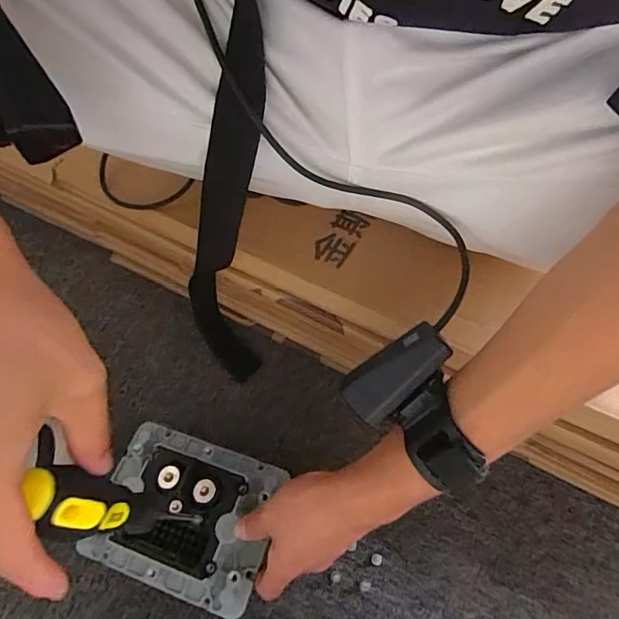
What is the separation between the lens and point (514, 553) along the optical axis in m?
0.410

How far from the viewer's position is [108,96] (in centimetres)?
28.2

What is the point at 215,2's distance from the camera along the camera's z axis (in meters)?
0.309

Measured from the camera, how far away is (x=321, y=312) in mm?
423

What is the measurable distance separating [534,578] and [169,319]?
454 mm

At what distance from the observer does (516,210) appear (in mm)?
294

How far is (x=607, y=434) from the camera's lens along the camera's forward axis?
35.2cm

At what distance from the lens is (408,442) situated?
0.283 m

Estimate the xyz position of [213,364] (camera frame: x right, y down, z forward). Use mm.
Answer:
(-106, 60, 530)

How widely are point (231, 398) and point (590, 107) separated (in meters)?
0.413

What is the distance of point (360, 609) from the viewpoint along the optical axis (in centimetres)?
40.6

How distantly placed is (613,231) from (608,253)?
0.045ft

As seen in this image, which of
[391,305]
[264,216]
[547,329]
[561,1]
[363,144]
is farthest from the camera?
[264,216]

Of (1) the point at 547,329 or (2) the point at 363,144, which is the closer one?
(1) the point at 547,329

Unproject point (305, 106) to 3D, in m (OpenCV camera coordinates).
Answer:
(-0.003, -0.133, 0.300)

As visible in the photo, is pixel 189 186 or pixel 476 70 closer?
pixel 476 70

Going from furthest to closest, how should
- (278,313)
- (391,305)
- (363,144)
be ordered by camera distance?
(278,313) > (391,305) > (363,144)

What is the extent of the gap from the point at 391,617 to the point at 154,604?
20.3cm

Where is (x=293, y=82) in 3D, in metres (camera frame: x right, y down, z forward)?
(-0.010, -0.146, 0.293)

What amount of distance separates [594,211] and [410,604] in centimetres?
34.6

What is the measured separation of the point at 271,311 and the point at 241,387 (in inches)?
3.49

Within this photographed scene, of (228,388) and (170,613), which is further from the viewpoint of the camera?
(228,388)

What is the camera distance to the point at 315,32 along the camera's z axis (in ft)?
0.878
